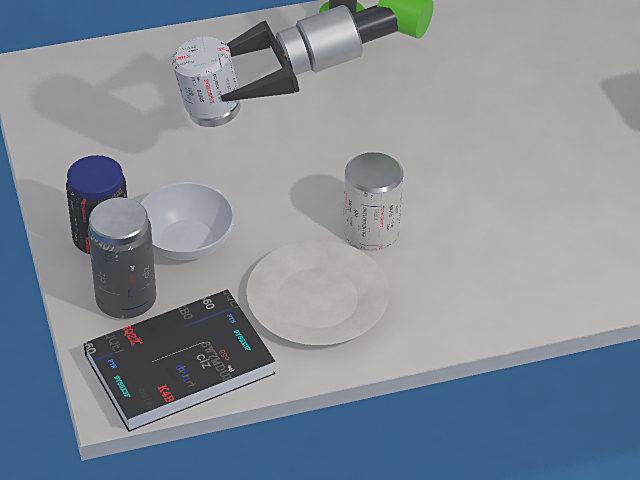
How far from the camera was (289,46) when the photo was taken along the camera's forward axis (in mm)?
2175

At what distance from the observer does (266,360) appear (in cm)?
207.9

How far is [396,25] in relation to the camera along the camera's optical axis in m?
2.206

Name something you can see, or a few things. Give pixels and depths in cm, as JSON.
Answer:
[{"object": "plate", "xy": [317, 292], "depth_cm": 218.4}, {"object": "can", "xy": [372, 200], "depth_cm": 217.3}]

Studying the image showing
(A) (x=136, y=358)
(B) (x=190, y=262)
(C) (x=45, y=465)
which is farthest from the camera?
(C) (x=45, y=465)

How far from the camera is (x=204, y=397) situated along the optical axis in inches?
81.12

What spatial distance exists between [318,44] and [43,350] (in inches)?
48.26

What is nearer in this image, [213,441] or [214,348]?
[214,348]

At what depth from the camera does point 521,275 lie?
7.267 feet

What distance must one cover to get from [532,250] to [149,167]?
0.525 m

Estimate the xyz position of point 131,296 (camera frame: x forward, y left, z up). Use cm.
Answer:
(212.0, 22.9, -6.9)

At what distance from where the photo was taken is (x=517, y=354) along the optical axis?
6.993 feet

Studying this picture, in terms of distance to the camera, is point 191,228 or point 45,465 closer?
point 191,228

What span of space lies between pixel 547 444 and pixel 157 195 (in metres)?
1.099

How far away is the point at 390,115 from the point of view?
2.424 meters

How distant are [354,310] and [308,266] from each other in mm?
93

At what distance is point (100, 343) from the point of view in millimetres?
2094

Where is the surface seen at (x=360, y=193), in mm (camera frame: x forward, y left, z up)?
(2171, -50, 58)
